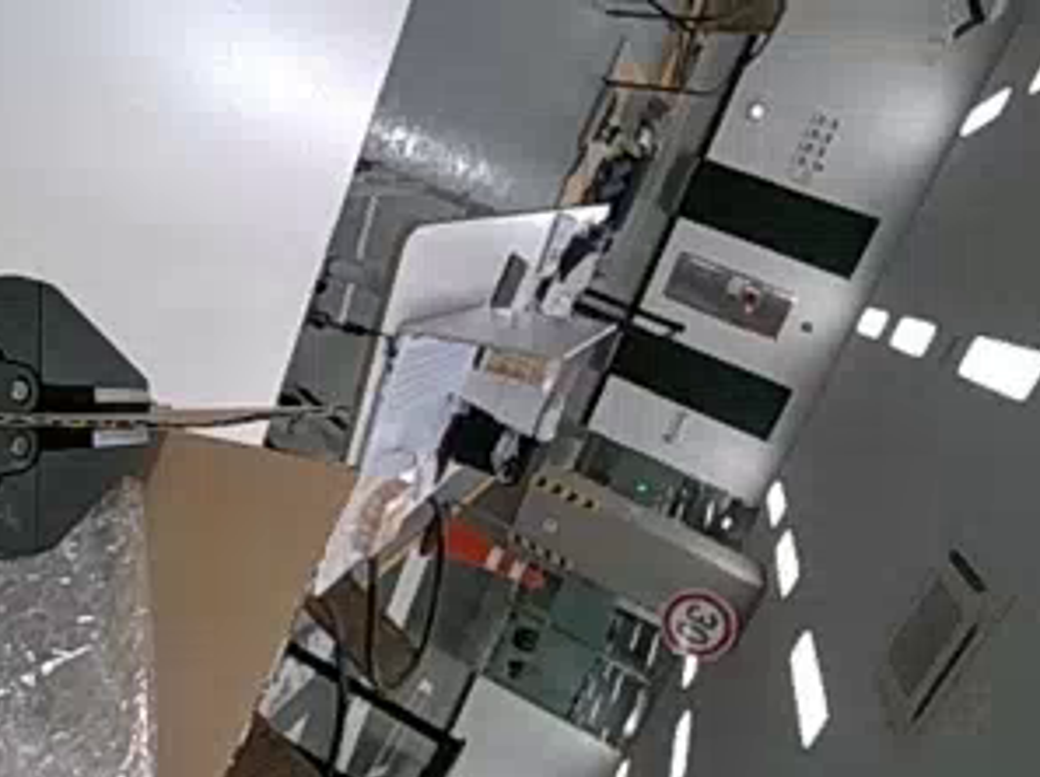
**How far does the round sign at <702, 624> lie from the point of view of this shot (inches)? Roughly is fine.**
approx. 188 inches

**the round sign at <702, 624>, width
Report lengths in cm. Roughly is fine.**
approx. 45 centimeters

